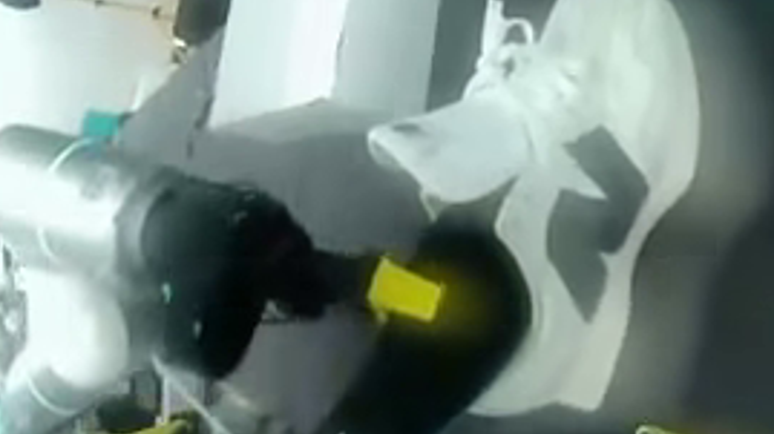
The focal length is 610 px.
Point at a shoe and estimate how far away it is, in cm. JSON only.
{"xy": [576, 122], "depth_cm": 31.9}
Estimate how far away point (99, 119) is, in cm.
273.1
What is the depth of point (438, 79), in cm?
54.8
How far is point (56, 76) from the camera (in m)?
3.867
